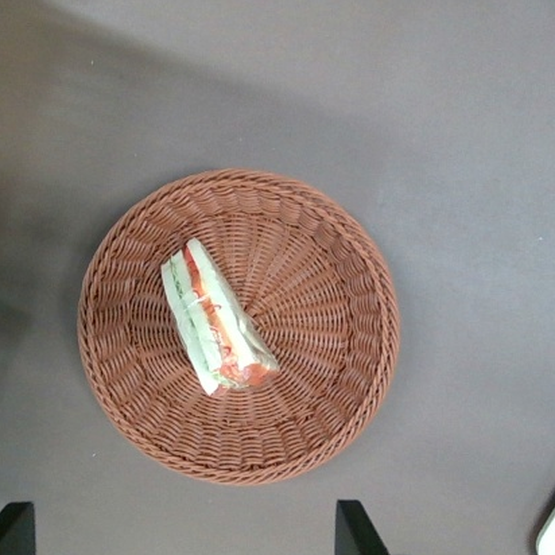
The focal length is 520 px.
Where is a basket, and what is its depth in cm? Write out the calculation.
Pixel: (305, 271)
Edges: (125, 214), (350, 439)
Apparent span = sqrt((350 - 125)**2 + (439 - 214)**2) = 318 px
Actual span ~ 29.3 cm
Depth = focal length * actual span / apparent span = 520 * 29.3 / 318 = 47.9 cm
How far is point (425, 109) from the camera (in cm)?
49.3
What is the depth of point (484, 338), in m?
0.519
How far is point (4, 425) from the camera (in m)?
0.556
